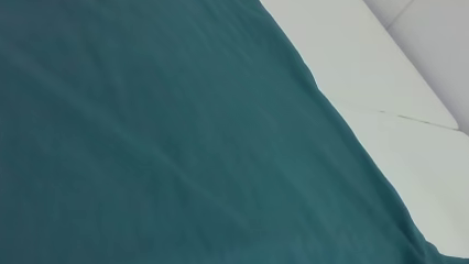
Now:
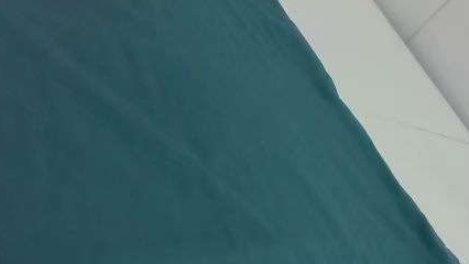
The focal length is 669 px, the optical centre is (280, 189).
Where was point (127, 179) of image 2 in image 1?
[94, 186]
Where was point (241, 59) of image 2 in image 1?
[215, 54]
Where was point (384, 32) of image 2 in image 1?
[364, 19]
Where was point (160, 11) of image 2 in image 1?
[128, 8]
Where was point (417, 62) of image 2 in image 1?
[399, 48]
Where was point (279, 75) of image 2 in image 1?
[255, 68]
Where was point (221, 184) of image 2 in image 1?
[195, 185]
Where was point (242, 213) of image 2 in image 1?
[218, 215]
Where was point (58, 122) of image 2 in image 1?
[19, 129]
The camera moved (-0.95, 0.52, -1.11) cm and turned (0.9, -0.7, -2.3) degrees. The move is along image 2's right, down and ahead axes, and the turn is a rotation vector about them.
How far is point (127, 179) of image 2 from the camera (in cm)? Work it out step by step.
In image 1: (94, 186)
Lens distortion: small
Corrected for the turn = (94, 186) rotated by (-0.9, 0.7, 2.3) degrees = (103, 189)
Parallax in x = 103 - 127 = -24 px
Pixels from centre = 103 - 280 = -177 px
Depth = (focal length · move right - pixels from centre · move ahead) / parallax = (669 · (-0.95) - (-177) · (-1.11)) / (-24) = (-635.55 - 196.47) / (-24) = -832.02 / (-24) = 34.7 cm
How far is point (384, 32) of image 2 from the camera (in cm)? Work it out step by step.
In image 1: (364, 19)
Lens distortion: small
Corrected for the turn = (364, 19) rotated by (-0.9, 0.7, 2.3) degrees = (379, 34)
Parallax in x = 379 - 384 = -5 px, too small to triangulate
Depth by eye ≈ 93.8 cm
